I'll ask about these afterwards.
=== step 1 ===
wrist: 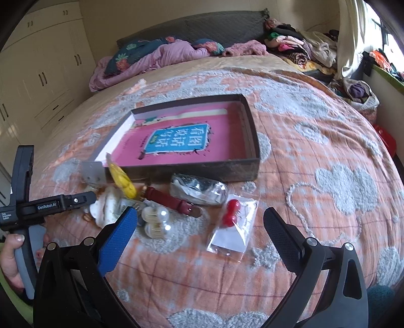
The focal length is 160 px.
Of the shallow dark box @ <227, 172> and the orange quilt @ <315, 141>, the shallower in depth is the shallow dark box.
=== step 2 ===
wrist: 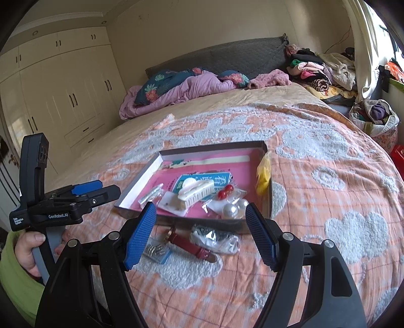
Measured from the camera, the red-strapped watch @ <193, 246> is 0.197 metres away.
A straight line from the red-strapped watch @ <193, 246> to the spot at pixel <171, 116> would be 0.809 metres long.
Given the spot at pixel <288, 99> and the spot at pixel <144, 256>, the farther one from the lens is the spot at pixel <288, 99>.
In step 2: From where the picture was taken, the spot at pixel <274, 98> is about 0.825 metres away.
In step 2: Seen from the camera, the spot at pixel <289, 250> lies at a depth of 0.062 metres.
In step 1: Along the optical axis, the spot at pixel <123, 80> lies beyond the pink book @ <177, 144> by 0.990 metres.
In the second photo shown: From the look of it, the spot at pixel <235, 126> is 0.568 metres from the camera.
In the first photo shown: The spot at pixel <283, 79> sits 0.480 metres from the camera.
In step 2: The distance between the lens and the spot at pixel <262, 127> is 0.502 metres.
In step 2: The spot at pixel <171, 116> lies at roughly 0.878 metres from the camera.
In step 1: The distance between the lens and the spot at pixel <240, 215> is 0.165 metres.
